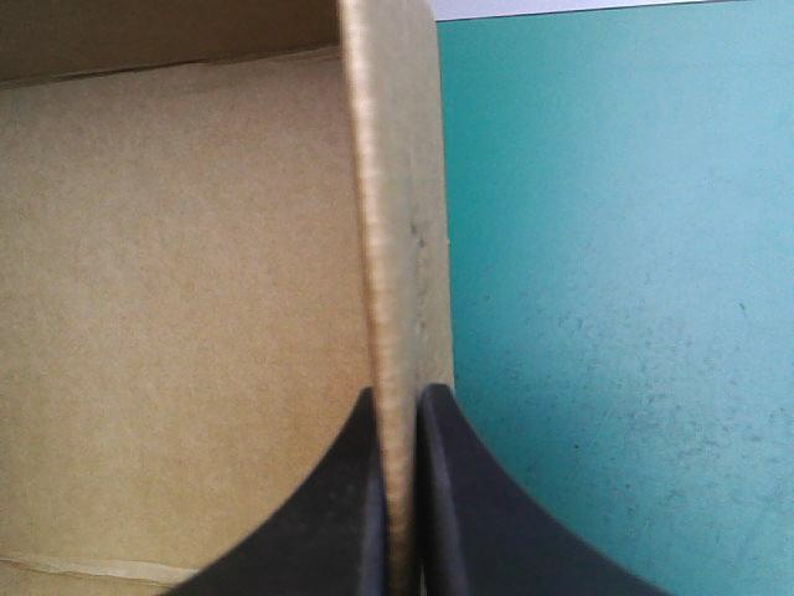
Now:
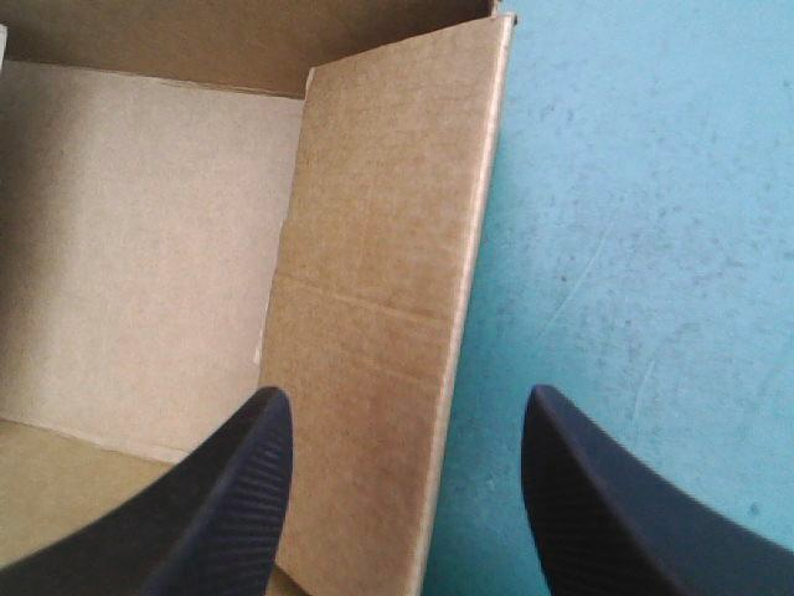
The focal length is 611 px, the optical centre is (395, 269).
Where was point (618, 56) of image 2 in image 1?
[613, 284]
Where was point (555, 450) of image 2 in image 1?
on the gripper
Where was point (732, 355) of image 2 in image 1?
[713, 521]
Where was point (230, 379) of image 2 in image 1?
hidden
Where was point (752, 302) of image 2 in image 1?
[727, 476]
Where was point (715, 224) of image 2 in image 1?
[692, 410]
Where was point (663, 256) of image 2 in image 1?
[652, 434]
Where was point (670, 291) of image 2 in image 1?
[659, 462]
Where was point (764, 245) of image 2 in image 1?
[734, 429]
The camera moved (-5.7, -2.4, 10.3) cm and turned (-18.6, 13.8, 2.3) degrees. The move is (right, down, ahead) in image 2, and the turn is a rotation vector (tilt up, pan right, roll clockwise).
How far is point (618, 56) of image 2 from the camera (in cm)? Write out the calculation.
Match in image 1: (613, 284)
Lens distortion: small
Corrected for the turn = (613, 284) rotated by (18.6, -13.8, -2.3) degrees = (459, 78)
Shift in x = 459 - 618 = -159 px
Pixels from centre = 459 - 395 = 64 px
Depth = (focal length · move right - pixels from centre · move ahead) / shift = (611 · (-5.7) - 64 · 10.3) / (-159) = (-3482.7 - 659.2) / (-159) = -4141.9 / (-159) = 26.0 cm
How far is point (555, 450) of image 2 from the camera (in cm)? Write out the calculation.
Match in image 1: it moves with the camera, so can't triangulate
Depth ≈ 9.9 cm
